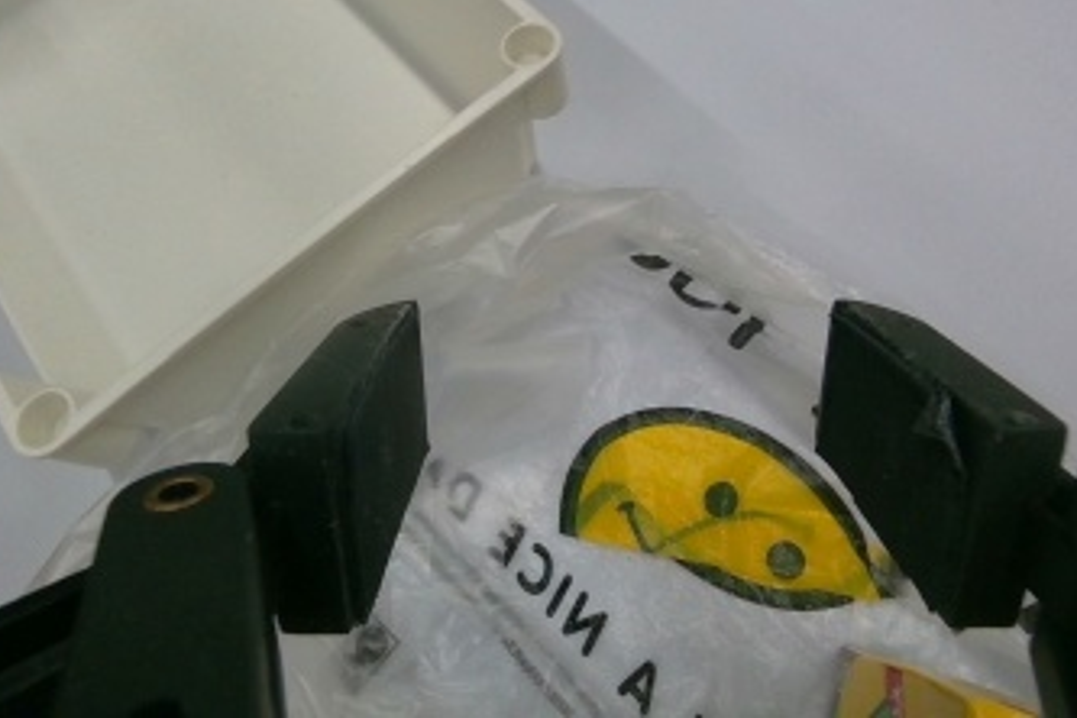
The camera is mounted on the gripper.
The yellow smiley at column 693, row 493 length, in cm? Answer in JSON. Answer: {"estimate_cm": 10}
i need the depth for the yellow smiley at column 693, row 493
Use cm. Answer in JSON. Answer: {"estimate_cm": 24}
Edge to edge, how wide is the yellow smiley at column 693, row 493, in cm? Answer in JSON. Answer: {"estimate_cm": 5}
